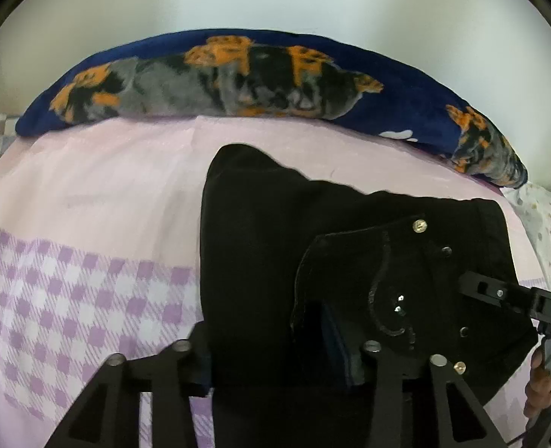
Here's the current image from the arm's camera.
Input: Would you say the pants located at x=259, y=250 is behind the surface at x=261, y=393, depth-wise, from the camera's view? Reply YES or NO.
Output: YES
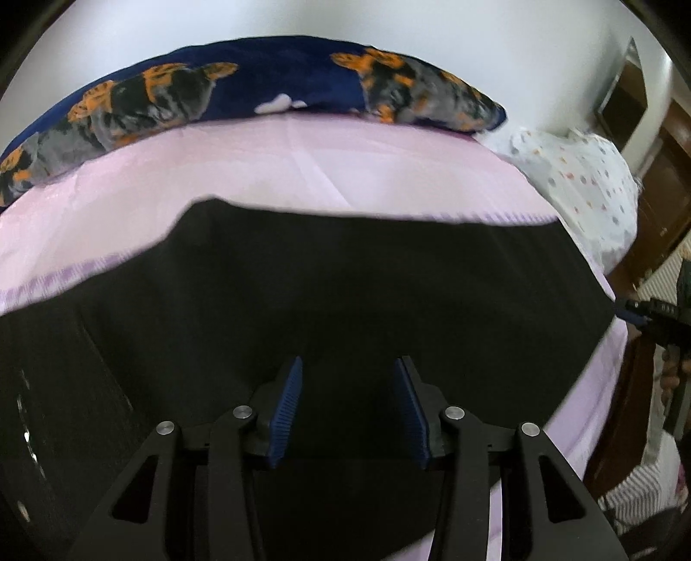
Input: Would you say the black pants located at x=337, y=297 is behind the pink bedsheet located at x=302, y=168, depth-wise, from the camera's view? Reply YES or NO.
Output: NO
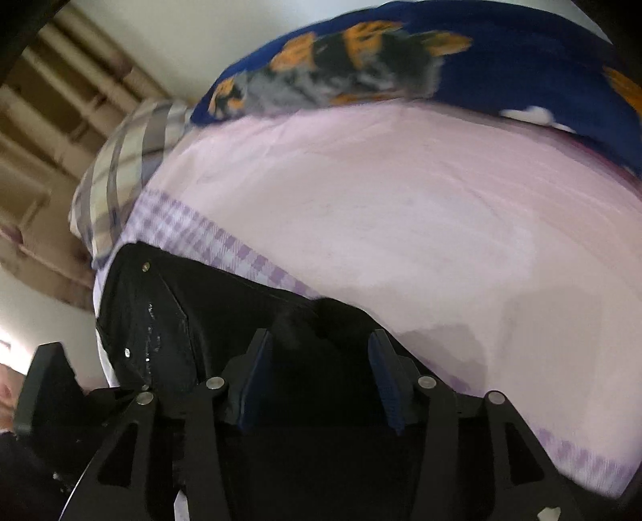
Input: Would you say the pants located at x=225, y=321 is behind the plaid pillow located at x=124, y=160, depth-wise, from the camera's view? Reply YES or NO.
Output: NO
